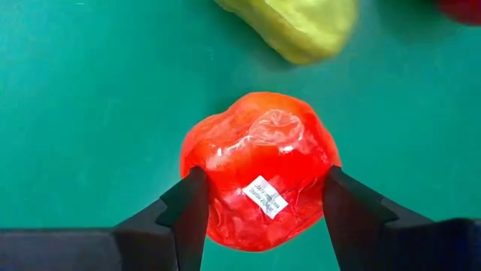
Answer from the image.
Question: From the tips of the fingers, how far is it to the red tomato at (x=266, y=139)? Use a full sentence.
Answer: From the fingertips, the distance to the red tomato at (x=266, y=139) comes to 24 millimetres.

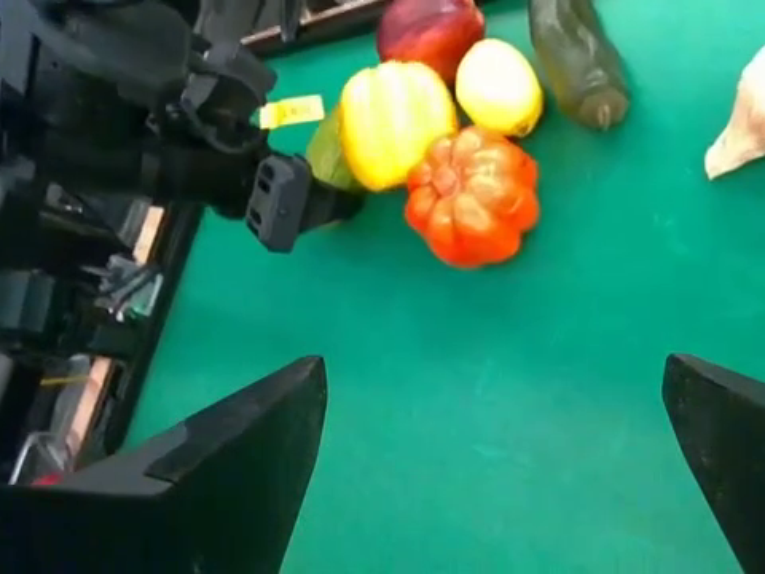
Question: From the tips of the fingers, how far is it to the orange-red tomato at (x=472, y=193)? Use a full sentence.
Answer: From the fingertips, the distance to the orange-red tomato at (x=472, y=193) comes to 190 millimetres.

